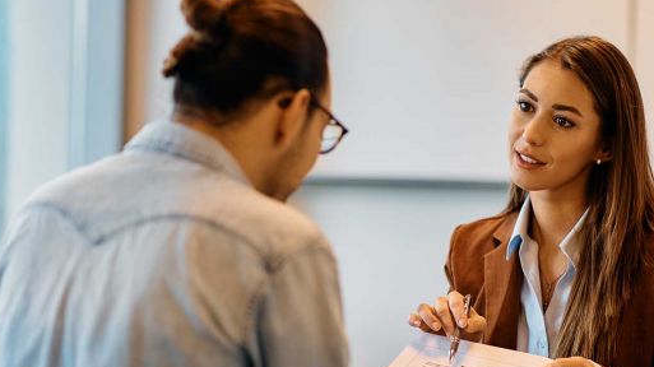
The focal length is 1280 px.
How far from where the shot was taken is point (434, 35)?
3.74 metres

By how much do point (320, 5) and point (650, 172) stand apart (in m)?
1.70

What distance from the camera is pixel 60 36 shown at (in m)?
4.03

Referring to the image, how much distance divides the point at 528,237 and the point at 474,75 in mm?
1377

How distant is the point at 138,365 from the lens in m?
1.26

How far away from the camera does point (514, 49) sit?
3.65 m

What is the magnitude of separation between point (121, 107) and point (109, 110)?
4 cm

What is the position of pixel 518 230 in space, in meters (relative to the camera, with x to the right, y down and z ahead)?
(0.36, 0.09, 2.38)

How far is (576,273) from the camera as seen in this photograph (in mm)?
2254

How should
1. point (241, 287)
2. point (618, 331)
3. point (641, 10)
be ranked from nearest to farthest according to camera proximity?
point (241, 287) → point (618, 331) → point (641, 10)

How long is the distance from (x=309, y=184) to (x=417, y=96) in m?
0.45

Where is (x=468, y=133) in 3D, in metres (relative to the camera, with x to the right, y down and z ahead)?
(0.41, -0.15, 3.70)

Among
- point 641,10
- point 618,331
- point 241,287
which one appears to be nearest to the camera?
point 241,287

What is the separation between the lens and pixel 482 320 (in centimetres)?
208

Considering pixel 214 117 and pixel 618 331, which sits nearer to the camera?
pixel 214 117

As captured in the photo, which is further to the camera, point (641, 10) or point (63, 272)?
point (641, 10)

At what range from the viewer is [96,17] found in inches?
157

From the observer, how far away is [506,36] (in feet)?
12.0

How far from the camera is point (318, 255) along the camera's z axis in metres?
1.29

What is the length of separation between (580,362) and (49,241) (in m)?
0.93

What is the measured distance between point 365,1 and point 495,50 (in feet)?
1.38

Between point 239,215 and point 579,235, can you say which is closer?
point 239,215

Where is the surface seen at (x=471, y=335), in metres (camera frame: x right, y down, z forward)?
(0.25, 0.26, 2.17)
